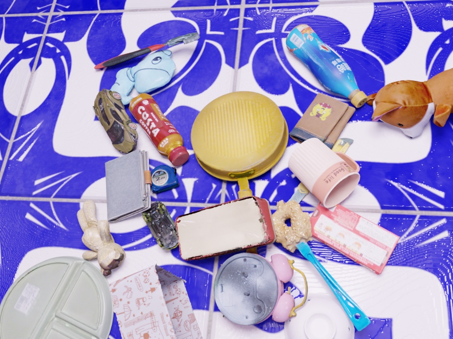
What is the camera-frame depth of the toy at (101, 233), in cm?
83.4
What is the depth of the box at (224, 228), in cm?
76.1
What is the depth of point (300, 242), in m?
0.717
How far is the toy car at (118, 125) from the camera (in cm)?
91.6
